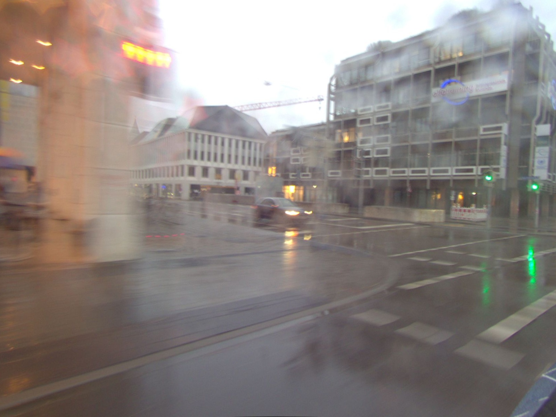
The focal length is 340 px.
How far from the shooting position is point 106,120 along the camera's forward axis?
7.06 metres

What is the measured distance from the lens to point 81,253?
792 cm

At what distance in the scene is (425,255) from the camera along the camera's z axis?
9715 mm

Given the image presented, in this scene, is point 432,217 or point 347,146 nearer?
point 432,217

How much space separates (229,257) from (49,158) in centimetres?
1641

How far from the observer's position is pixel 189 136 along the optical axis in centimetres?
6684

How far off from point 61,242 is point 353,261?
802cm

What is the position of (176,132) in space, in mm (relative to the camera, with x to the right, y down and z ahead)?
(-20528, -14806, 69387)

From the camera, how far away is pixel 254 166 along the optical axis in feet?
250

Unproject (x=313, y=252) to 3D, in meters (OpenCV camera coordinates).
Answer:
(1.00, 1.19, 9.66)

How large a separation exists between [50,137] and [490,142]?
38580 mm

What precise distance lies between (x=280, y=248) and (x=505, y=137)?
1268 inches

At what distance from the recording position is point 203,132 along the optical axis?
224ft

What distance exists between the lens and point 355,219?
72.7 ft

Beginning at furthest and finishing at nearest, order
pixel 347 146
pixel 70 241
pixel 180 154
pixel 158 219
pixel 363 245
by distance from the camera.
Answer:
pixel 180 154
pixel 347 146
pixel 158 219
pixel 363 245
pixel 70 241

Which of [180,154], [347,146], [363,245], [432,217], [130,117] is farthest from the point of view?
[180,154]

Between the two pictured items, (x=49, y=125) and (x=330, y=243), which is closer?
(x=330, y=243)

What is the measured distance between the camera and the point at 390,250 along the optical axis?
1054 centimetres

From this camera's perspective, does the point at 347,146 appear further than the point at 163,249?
Yes

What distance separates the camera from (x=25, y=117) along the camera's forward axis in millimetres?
50549

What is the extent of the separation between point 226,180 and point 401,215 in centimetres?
5366

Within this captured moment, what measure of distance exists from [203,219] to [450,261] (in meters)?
13.0

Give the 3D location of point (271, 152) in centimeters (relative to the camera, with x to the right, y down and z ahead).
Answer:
(-115, -987, 6334)
